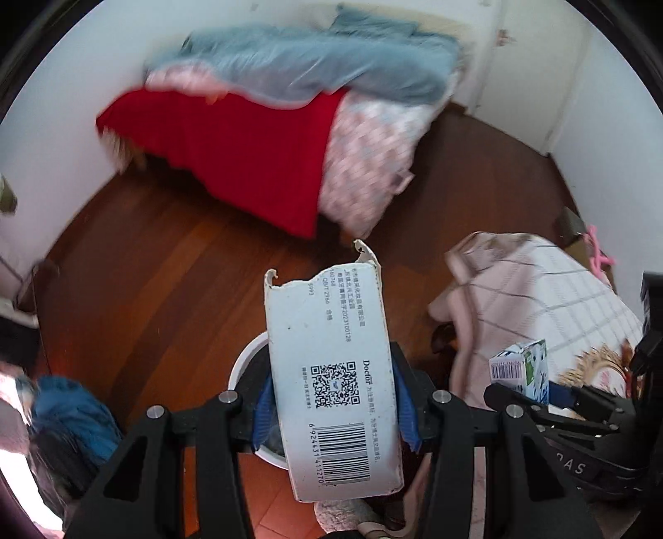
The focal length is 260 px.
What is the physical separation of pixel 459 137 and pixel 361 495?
193.8 centimetres

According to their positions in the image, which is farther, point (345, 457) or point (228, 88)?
point (228, 88)

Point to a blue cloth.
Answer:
(70, 419)

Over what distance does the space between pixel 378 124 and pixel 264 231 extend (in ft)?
1.779

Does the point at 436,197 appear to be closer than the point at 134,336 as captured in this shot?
No

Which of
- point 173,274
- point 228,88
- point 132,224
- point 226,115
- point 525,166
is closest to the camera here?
point 228,88

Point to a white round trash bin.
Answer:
(243, 365)

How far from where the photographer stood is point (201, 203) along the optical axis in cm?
90.4

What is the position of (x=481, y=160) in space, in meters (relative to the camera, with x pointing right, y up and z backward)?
(0.929, 0.764, -1.272)

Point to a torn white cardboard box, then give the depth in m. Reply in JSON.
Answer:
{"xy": [331, 373], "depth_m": 0.092}

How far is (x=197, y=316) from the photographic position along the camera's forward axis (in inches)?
26.32

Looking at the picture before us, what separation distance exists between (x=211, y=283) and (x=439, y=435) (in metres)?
0.785

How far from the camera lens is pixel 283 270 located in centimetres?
76.5

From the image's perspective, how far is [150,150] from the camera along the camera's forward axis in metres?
0.755

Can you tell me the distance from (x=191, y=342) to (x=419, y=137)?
2.570 ft

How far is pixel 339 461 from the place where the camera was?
83mm

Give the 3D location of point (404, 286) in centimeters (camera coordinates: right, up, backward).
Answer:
(21.6, -1.3, -76.2)

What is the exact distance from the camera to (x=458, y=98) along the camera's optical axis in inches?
65.53

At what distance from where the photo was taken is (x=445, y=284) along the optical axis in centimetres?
77.6

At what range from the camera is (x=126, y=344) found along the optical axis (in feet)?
1.943
